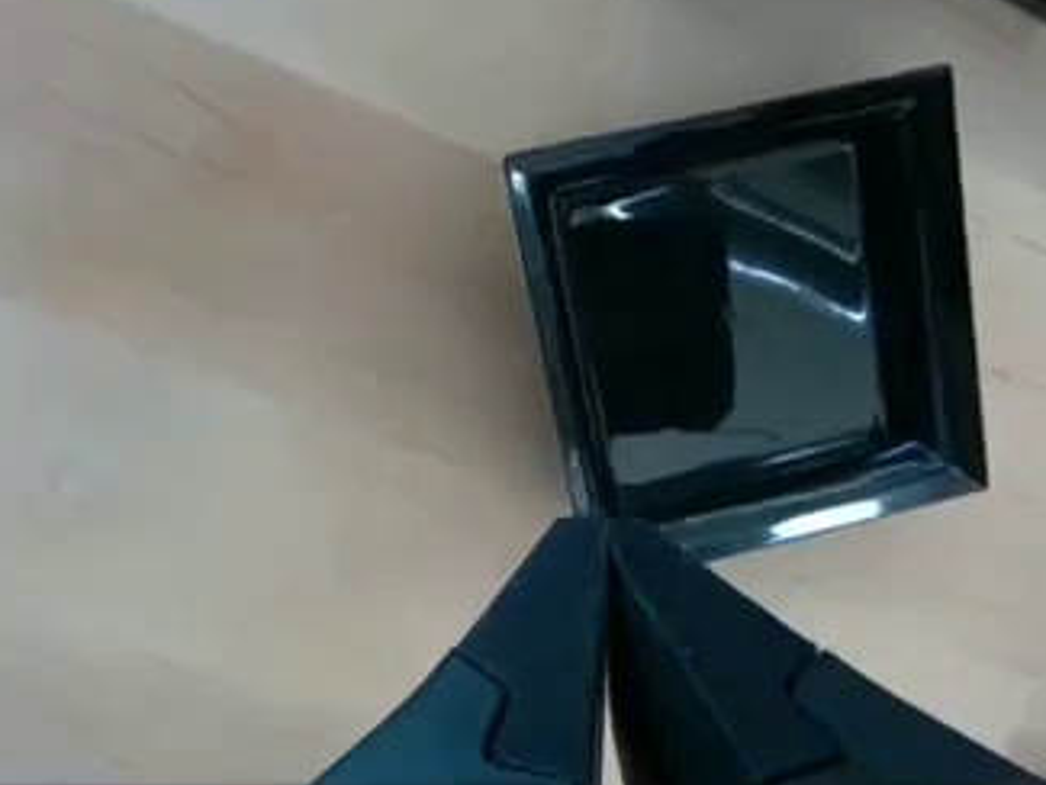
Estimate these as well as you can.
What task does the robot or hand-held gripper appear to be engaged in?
Possibly picking up or moving a dish
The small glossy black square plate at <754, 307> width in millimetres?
61 mm
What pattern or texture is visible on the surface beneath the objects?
The surface is pale and wood-like, with faint darker grain streaks.
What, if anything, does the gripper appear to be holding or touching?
Possibly the dish's near corner
